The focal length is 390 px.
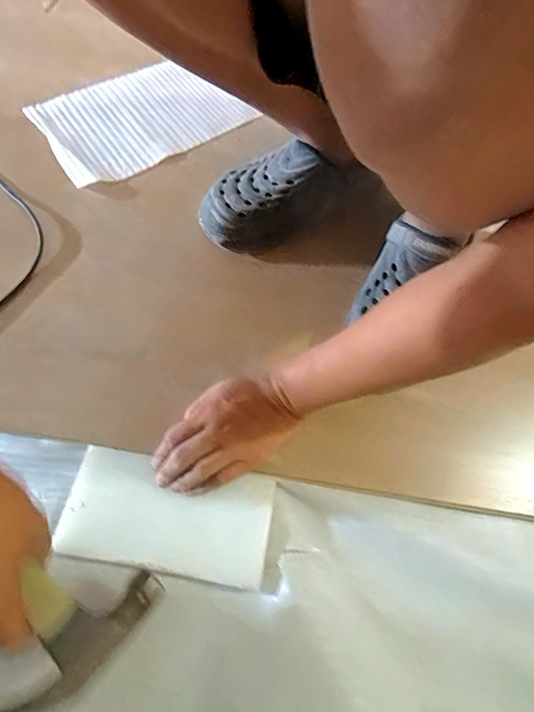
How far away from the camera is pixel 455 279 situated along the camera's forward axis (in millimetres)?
273

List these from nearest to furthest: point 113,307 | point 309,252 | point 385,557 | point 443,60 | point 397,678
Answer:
point 443,60 → point 397,678 → point 385,557 → point 113,307 → point 309,252

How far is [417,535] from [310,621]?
136 millimetres

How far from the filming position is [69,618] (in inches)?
10.87

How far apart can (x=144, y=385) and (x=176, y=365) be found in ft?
0.148

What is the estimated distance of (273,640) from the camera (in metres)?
0.346

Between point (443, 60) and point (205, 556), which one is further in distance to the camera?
point (205, 556)

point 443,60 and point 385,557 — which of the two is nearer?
point 443,60

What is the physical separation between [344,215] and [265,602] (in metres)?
0.474

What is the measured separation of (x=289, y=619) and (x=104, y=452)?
0.797ft

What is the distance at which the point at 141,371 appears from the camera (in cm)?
46.1

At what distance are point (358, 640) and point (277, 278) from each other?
0.415 m

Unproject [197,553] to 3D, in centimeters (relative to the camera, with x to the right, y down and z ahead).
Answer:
(-6.7, 18.8, 37.0)

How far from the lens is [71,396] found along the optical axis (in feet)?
1.423

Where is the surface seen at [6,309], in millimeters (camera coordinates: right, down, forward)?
(-315, -56, 469)

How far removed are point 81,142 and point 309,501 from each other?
62.0 centimetres

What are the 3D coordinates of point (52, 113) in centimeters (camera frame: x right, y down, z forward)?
(-34.6, -39.1, 62.4)

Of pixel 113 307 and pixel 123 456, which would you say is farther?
pixel 113 307

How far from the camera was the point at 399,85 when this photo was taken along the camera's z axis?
0.127 metres

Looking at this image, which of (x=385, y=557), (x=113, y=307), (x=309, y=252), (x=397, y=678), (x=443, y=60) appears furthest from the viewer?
(x=309, y=252)

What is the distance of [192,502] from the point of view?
0.389m

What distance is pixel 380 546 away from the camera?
390 millimetres

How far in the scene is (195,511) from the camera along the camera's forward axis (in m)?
0.386
